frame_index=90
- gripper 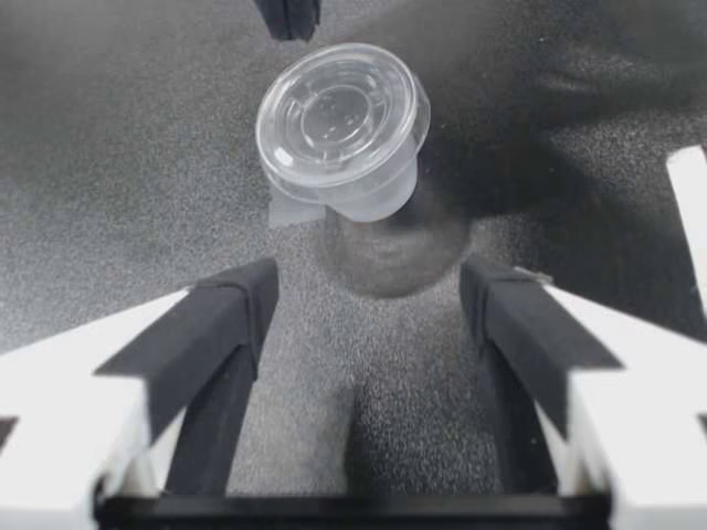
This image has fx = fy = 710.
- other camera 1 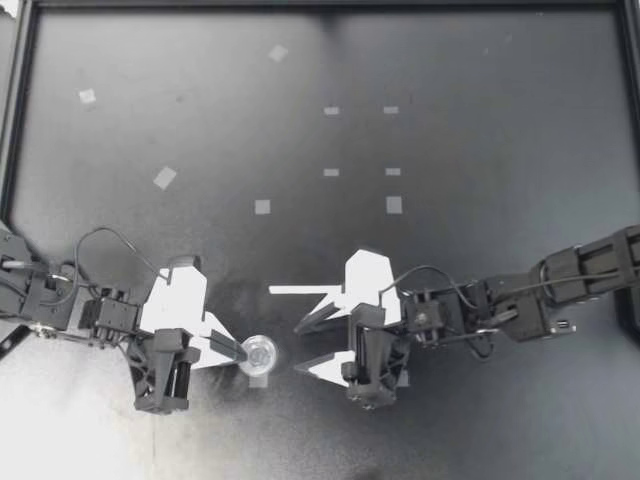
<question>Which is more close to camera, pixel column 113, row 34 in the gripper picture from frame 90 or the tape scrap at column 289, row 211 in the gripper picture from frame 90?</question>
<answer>the tape scrap at column 289, row 211 in the gripper picture from frame 90</answer>
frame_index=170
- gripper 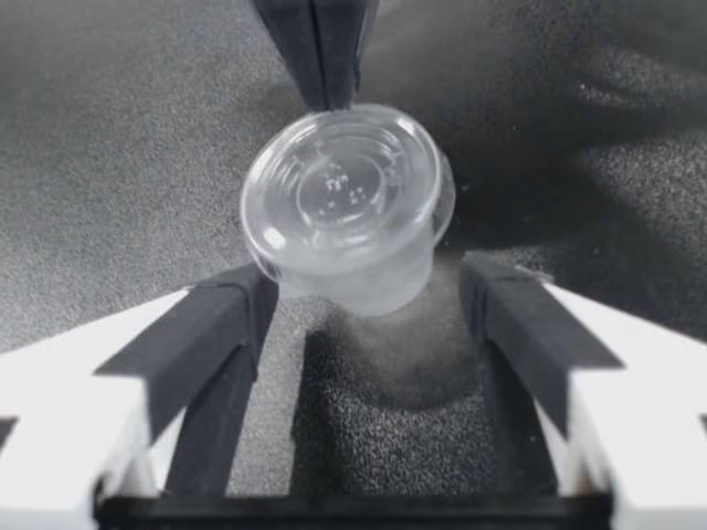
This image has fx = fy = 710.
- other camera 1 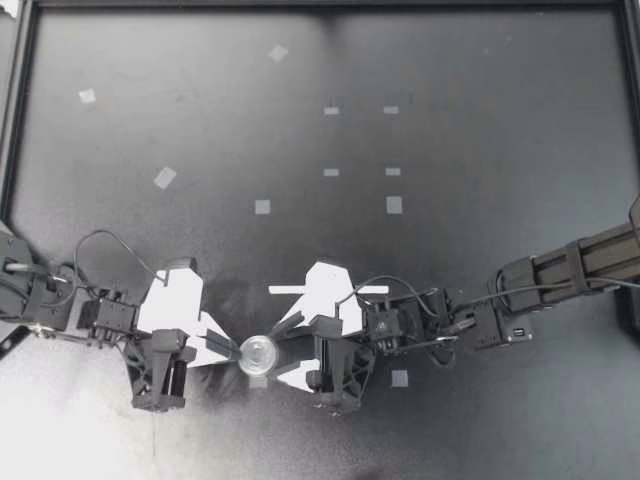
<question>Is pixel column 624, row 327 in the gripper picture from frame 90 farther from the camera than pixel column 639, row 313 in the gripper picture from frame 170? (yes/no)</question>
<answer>no</answer>
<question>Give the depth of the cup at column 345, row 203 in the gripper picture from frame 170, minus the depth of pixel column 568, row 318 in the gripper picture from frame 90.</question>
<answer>5.1 centimetres</answer>
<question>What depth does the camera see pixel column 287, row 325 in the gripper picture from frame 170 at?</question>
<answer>17.3 centimetres</answer>
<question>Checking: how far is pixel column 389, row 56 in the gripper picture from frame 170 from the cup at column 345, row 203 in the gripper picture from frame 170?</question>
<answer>7.9 centimetres</answer>
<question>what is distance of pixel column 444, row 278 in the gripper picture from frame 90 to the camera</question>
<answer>18.5 centimetres</answer>
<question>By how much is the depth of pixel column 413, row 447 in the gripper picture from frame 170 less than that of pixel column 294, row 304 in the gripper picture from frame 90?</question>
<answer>4.5 centimetres</answer>
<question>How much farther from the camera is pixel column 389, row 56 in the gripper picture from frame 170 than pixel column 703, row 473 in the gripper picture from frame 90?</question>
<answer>14.4 centimetres</answer>
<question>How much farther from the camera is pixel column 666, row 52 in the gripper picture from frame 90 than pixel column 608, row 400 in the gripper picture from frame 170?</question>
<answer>13.0 centimetres</answer>
